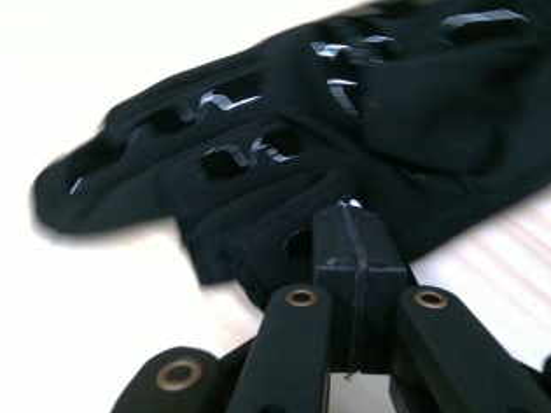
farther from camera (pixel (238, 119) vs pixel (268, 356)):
pixel (238, 119)
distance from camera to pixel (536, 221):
103 millimeters
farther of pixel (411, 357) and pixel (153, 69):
pixel (153, 69)
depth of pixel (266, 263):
97 millimeters
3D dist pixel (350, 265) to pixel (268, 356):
26 millimeters
